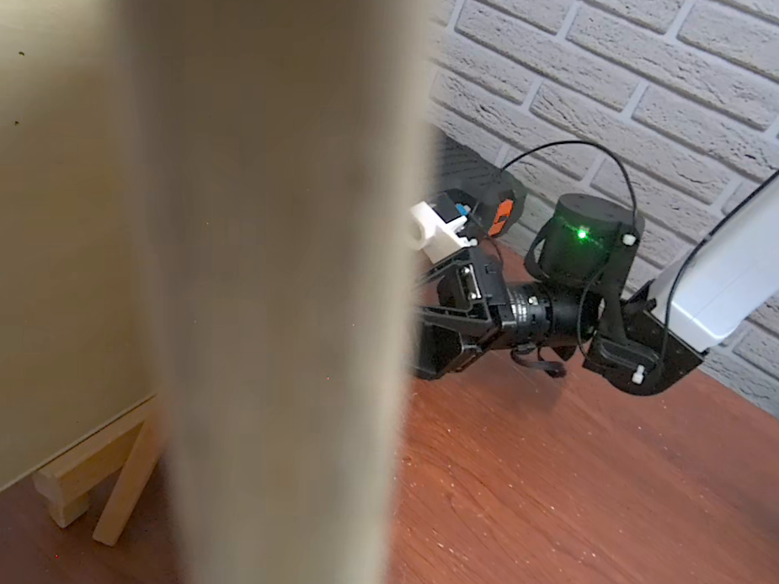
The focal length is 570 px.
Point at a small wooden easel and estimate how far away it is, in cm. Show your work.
Location: (127, 485)
Edges: (87, 436), (134, 509)
Span in pixels = sqrt((134 - 87)^2 + (509 - 436)^2) = 87 px
Physical span: about 4.8 cm
Depth = focal length * physical span / span in pixels = 570 * 4.8 / 87 = 31.4 cm
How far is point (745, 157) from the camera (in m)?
0.636
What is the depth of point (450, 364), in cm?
49.1
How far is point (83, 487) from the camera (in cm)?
31.8
